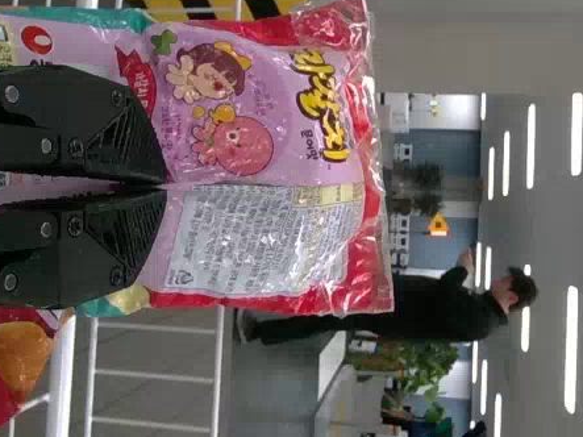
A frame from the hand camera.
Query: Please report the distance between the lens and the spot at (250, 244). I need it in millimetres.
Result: 226 millimetres, roughly.
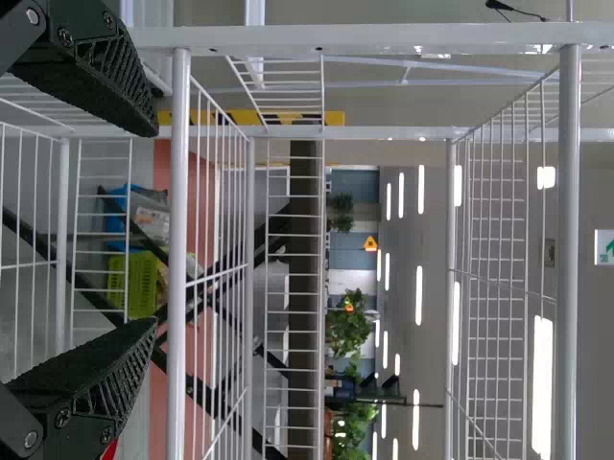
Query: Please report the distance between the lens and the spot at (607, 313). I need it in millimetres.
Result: 2100 millimetres, roughly.
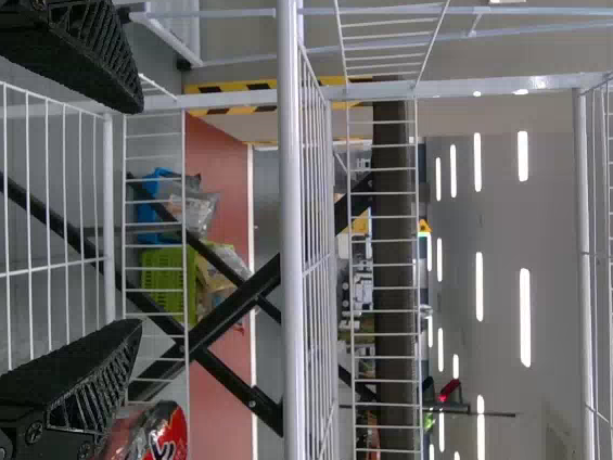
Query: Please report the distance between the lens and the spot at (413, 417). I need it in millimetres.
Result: 488 millimetres, roughly.
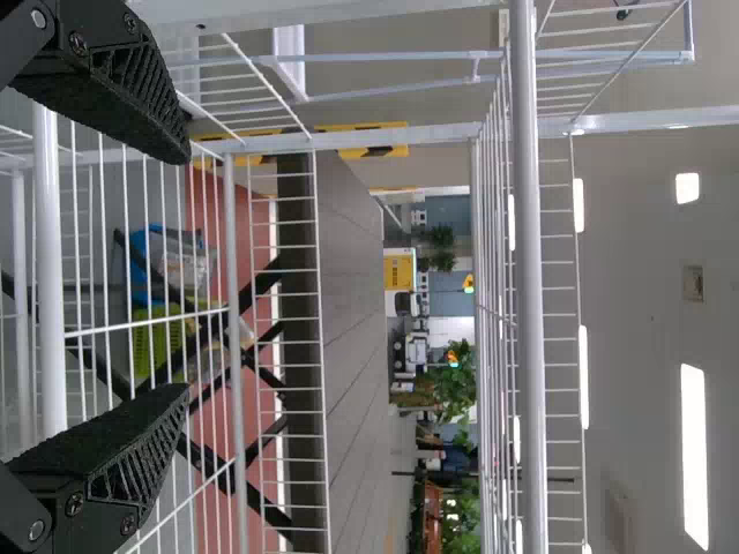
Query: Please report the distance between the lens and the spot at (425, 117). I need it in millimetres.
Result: 1501 millimetres, roughly.
